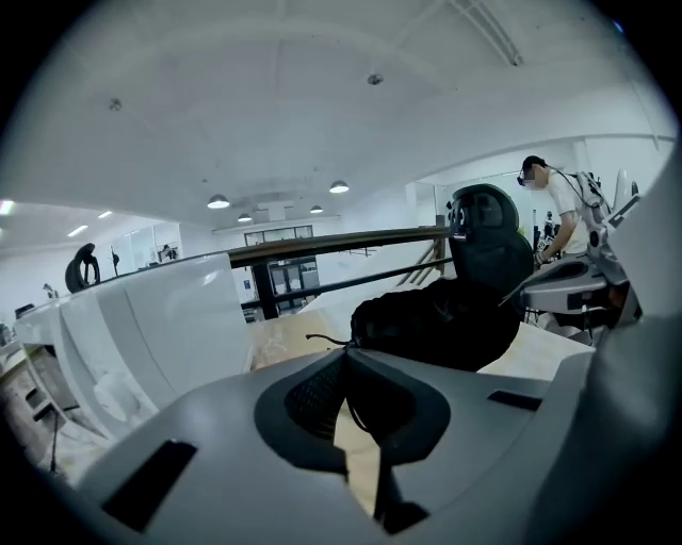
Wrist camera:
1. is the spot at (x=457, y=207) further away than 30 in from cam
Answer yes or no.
No.
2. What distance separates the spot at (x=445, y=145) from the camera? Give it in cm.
The spot at (x=445, y=145) sits about 224.3 cm away.
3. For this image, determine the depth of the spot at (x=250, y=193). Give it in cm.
It's 462.5 cm away.
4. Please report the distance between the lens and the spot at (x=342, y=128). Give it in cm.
Approximately 268.8 cm.
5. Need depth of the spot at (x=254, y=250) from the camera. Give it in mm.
About 573 mm from the camera.
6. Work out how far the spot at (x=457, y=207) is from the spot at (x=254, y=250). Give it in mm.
It comes to 764 mm.
